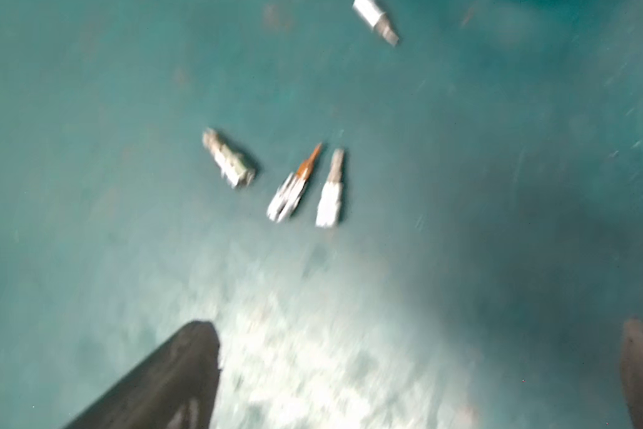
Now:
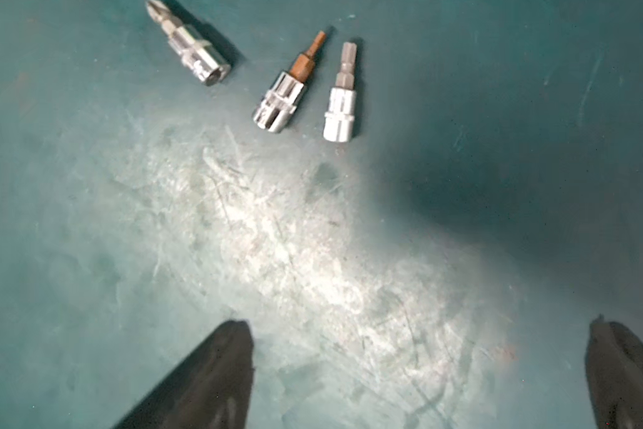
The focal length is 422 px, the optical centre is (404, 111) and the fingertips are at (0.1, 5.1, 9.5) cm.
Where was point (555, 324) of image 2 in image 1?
[510, 382]
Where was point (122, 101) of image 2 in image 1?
[178, 205]
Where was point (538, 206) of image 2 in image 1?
[486, 274]
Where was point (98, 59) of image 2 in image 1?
[166, 176]
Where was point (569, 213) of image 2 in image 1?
[512, 278]
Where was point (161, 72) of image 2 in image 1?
[207, 182]
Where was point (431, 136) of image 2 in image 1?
[398, 219]
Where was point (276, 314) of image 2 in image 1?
[275, 378]
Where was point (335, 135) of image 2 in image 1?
[325, 221]
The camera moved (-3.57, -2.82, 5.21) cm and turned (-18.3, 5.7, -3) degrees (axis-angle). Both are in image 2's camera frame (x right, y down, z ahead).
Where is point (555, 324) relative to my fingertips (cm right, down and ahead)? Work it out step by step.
Match in image 1: (510, 382)
Lens distortion: small
Without the rotation = (510, 382) rotated by (18.3, -5.7, 3) degrees = (446, 220)
Shift in x = 446 - 555 = -109 px
Pixels from centre = 446 - 404 = 42 px
Depth = (focal length * move right - pixels from centre * move ahead) / shift = (422 * (-3.57) - 42 * 5.21) / (-109) = (-1506.54 - 218.82) / (-109) = -1725.36 / (-109) = 15.8 cm
Right of the camera ≈ 5.7 cm
Down from the camera ≈ 7.5 cm
Offset = (right, down, depth) - fingertips = (5.7, 7.5, 15.8) - (0.1, 5.1, 9.5) = (5.6, 2.4, 6.3) cm
If I closed now, would that point be between the fingertips? no
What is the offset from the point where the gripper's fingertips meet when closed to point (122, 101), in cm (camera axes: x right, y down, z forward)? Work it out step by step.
Match in image 1: (178, 205)
Lens distortion: small, but non-square pixels can throw off triangulation
Depth ≈ 16.5 cm
Right of the camera = (x - centre x) * depth / focal length = (122 - 404) * 16.5 / 422 = -11.0 cm
Down from the camera = (y - centre y) * depth / focal length = (101 - 111) * 16.5 / 422 = -0.4 cm
Offset = (right, down, depth) - fingertips = (-11.0, -0.4, 16.5) - (0.1, 5.1, 9.5) = (-11.1, -5.5, 7.0) cm
If I closed now, would that point be between the fingertips? no
